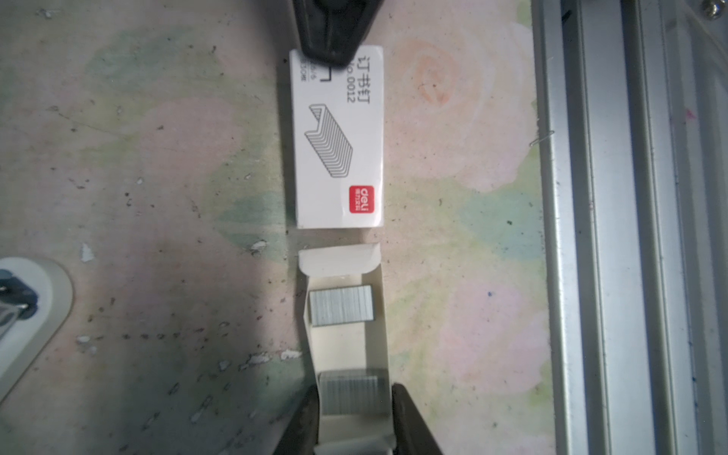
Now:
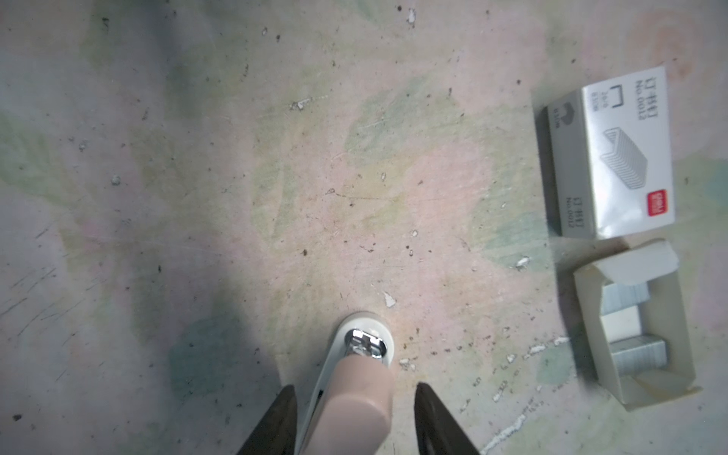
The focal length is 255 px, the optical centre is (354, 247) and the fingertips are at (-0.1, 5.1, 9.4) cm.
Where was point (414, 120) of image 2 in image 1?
[170, 65]
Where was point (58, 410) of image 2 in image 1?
out of view
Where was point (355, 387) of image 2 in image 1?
out of view
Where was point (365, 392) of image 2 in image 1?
out of view
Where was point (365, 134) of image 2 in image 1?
[112, 62]
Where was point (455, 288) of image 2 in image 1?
[172, 258]
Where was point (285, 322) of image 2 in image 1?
out of view
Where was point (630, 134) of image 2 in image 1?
[336, 114]
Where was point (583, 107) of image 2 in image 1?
[291, 73]
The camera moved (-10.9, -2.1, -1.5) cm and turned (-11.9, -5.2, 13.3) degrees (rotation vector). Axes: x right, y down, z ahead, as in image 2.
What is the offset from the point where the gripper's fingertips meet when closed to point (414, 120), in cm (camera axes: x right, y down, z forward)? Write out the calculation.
Match in image 1: (170, 65)
Lens distortion: small
With the camera's turn undone = (170, 65) rotated by (11.9, 5.2, -13.3) degrees = (131, 43)
Shift in x = 131 - 414 = -283 px
Pixels from centre = 131 - 354 = -223 px
Depth = (focal length * move right - pixels from centre * move ahead) / shift = (255 * (-10.9) - (-223) * (-1.5)) / (-283) = (-2779.5 - 334.5) / (-283) = -3114 / (-283) = 11.0 cm
Right of the camera ≈ 2.6 cm
Down from the camera ≈ -5.1 cm
Offset = (right, down, depth) - fingertips = (2.6, -5.1, 11.0) - (-0.1, 5.1, 9.4) = (2.7, -10.2, 1.6) cm
Would the fingertips close on that exact spot? no
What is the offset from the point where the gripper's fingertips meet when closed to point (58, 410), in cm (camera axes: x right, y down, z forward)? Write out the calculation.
Match in image 1: out of view, so can't triangulate
Depth by eye ≈ 13.2 cm
Right of the camera ≈ -15.5 cm
Down from the camera ≈ 7.9 cm
Offset = (right, down, depth) - fingertips = (-15.5, 7.9, 13.2) - (-0.1, 5.1, 9.4) = (-15.4, 2.8, 3.8) cm
Would the fingertips close on that exact spot? no
